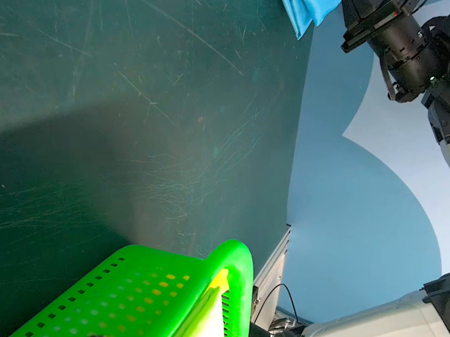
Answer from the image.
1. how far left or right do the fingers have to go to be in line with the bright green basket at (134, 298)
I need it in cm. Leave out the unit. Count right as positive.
-3.8
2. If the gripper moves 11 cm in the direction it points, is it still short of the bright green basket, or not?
No.
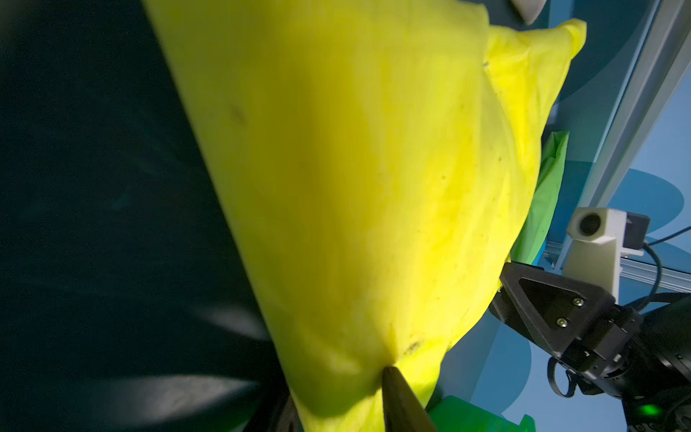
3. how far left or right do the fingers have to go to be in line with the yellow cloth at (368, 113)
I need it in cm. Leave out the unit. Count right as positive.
0.6
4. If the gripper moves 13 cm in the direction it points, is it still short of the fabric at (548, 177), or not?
Yes.
